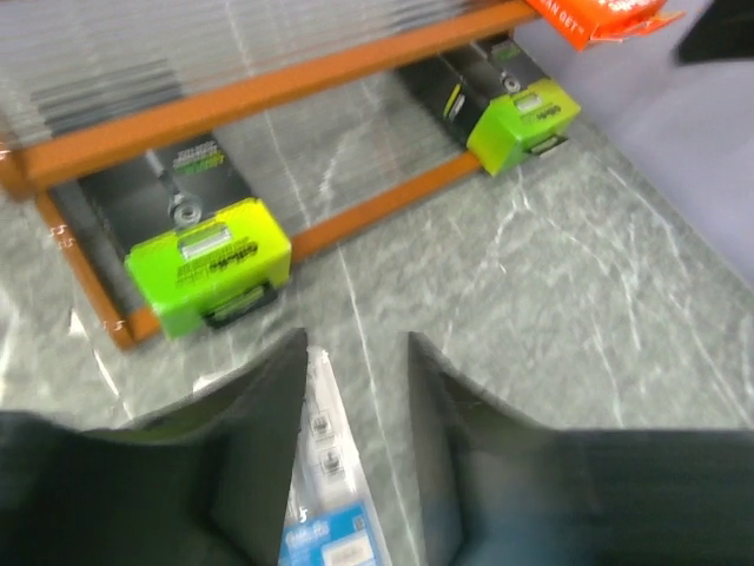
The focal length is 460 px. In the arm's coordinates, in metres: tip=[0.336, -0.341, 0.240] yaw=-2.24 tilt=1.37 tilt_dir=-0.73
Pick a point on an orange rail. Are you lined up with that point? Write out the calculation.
Orange rail: pixel (77, 153)
Going straight down, the gripper lands at: (294, 444)
Offset right in the image ≈ -0.129 m
Offset up in the image ≈ 0.105 m
Image right, in the arm's axes = (cos(yaw), sin(yaw)) = (cos(-2.24), sin(-2.24)) = (-0.620, -0.784)
Image up, in the arm's axes = (-sin(yaw), cos(yaw)) = (0.784, -0.620)
Move = offset right · image right + offset up · image up = -0.129 · (-0.620, -0.784) + 0.105 · (0.784, -0.620) = (0.162, 0.036) m
New position = tip + move = (0.336, -0.341) + (0.162, 0.036) = (0.498, -0.305) m
Length of the move = √(0.162² + 0.036²) = 0.166 m
Lined up (within 0.02 m)? 0.166 ≥ 0.02, so no
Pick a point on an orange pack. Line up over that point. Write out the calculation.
Orange pack: pixel (587, 22)
Going straight down, the gripper lands at: (294, 444)
Offset right in the image ≈ 0.173 m
Offset up in the image ≈ 0.277 m
Image right, in the arm's axes = (cos(yaw), sin(yaw)) = (cos(-2.24), sin(-2.24)) = (-0.620, -0.784)
Image up, in the arm's axes = (-sin(yaw), cos(yaw)) = (0.784, -0.620)
Move = offset right · image right + offset up · image up = 0.173 · (-0.620, -0.784) + 0.277 · (0.784, -0.620) = (0.110, -0.307) m
New position = tip + move = (0.336, -0.341) + (0.110, -0.307) = (0.446, -0.648) m
Length of the move = √(0.110² + (-0.307)²) = 0.326 m
Lined up already (within 0.02 m)? 0.326 ≥ 0.02, so no
